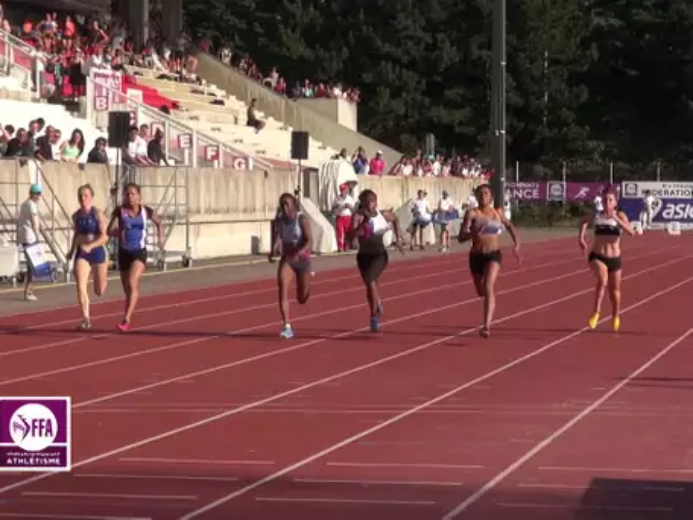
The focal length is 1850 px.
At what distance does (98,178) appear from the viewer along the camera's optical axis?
35.0 metres

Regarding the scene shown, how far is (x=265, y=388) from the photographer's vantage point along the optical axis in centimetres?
1652

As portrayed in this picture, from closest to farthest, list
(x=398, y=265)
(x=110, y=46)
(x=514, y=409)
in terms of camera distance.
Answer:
(x=514, y=409) < (x=398, y=265) < (x=110, y=46)

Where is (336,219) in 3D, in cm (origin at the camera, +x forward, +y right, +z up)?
(4592, -24, 100)

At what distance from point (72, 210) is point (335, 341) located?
13.7 meters

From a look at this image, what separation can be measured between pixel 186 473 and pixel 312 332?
37.1 ft

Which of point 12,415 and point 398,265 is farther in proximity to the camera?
point 398,265

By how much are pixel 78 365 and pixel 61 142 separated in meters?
17.5

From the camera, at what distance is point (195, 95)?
53.1 metres

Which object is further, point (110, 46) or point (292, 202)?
point (110, 46)

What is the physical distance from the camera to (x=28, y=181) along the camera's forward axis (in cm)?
3220

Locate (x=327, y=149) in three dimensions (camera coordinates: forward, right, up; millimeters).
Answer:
(56966, -584, 3389)

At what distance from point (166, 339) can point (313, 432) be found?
8264 mm

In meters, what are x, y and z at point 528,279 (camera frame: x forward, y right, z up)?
(35.49, 3.49, -0.36)

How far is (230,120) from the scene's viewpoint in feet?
171

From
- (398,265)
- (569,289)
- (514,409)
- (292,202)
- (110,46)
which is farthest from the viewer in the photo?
(110,46)

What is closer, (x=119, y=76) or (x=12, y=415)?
(x=12, y=415)

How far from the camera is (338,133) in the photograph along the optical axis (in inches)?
2404

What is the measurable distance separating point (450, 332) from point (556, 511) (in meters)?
12.4

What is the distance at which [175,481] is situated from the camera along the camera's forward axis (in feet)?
37.0

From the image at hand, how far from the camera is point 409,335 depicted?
884 inches

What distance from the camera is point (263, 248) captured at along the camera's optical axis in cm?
4428

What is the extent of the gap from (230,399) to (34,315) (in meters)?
9.95
